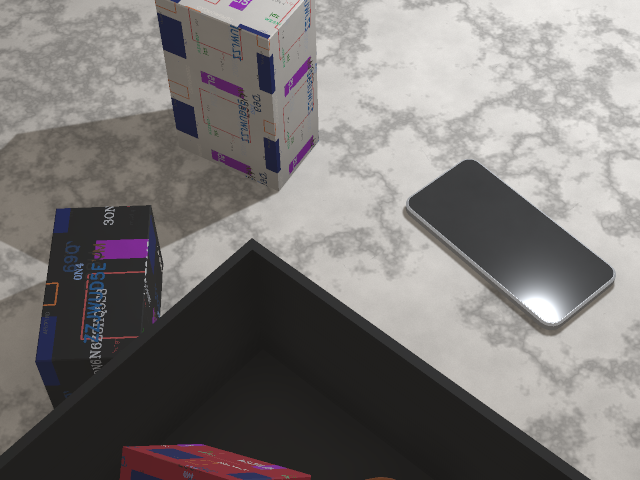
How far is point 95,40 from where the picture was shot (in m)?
1.04

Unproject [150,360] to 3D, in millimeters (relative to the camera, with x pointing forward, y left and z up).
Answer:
(718, 104, -74)

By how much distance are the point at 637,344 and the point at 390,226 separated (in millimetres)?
204

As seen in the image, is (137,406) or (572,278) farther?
(572,278)

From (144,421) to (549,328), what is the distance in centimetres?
29.6

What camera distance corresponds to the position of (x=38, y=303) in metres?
0.87

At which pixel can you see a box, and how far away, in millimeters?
(96, 292), 784 millimeters

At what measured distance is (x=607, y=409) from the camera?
0.80m

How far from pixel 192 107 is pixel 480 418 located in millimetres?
367

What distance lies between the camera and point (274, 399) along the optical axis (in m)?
0.81

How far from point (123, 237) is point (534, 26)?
0.44 metres

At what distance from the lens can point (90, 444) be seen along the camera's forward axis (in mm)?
716

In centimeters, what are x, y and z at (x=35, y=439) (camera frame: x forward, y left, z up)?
(66.4, 16.1, -11.3)

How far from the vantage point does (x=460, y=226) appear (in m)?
0.89

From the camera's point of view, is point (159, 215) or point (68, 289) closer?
point (68, 289)

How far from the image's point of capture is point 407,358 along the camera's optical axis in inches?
27.22

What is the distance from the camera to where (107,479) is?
0.76m

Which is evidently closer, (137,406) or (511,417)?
(137,406)
